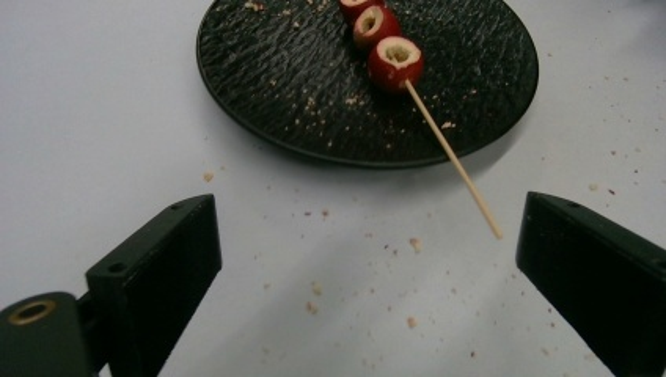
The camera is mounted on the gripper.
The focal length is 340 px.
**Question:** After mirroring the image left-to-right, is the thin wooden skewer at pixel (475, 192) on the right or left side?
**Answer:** left

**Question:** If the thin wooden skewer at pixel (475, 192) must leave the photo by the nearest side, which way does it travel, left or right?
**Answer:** right

